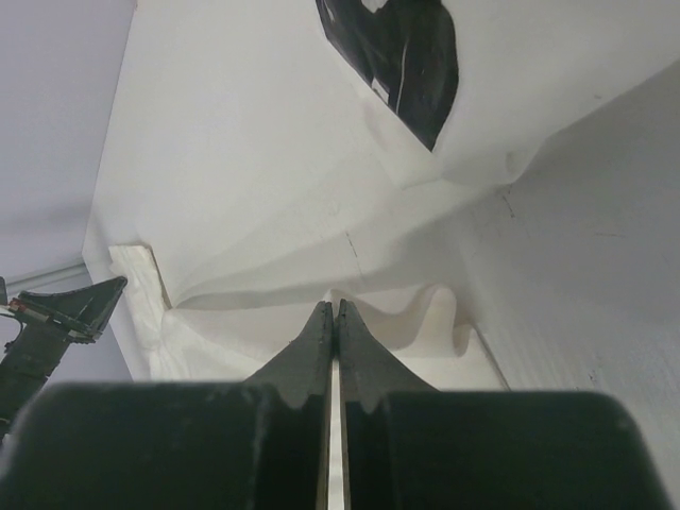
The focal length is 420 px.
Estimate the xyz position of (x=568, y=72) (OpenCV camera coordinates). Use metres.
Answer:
(0.043, -0.035, 0.077)

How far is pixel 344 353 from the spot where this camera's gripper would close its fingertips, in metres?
0.054

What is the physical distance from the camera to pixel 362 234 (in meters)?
0.207

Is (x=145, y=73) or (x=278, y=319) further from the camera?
(x=145, y=73)

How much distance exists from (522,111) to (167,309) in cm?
46.6

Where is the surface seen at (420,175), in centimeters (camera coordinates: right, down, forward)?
(2.6, -2.8, 13.5)

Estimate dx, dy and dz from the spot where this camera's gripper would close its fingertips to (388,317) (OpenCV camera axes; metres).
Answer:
(0.024, 0.010, 0.053)

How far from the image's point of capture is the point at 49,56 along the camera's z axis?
33.0 centimetres

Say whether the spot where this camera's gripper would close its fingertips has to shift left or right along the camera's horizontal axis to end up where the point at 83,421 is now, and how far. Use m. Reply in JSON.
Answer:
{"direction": "left", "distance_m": 0.018}

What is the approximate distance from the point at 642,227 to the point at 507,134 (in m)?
0.060

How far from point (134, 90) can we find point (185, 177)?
0.342 ft

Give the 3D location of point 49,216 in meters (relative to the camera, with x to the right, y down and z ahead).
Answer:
(-0.441, -0.067, 0.620)

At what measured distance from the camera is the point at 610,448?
0.099 feet

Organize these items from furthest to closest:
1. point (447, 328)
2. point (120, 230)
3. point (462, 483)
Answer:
point (120, 230) > point (447, 328) > point (462, 483)

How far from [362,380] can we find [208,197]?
27.5 centimetres

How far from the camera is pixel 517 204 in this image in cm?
14.4

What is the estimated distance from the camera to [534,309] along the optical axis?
0.492 feet

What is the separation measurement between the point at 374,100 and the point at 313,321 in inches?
2.96

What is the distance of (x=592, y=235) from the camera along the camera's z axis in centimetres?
12.8

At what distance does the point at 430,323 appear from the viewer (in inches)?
7.10

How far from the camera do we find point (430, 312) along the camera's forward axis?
7.09 inches

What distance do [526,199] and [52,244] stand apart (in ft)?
2.760

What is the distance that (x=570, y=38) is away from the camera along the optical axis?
2.94 inches

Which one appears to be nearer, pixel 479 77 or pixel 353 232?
pixel 479 77

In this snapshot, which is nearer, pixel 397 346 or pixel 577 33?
pixel 577 33

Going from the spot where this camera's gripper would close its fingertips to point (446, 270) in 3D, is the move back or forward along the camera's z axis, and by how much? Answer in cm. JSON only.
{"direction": "forward", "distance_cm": 2.5}

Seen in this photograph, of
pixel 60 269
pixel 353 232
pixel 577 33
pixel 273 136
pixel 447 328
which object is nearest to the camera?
pixel 577 33
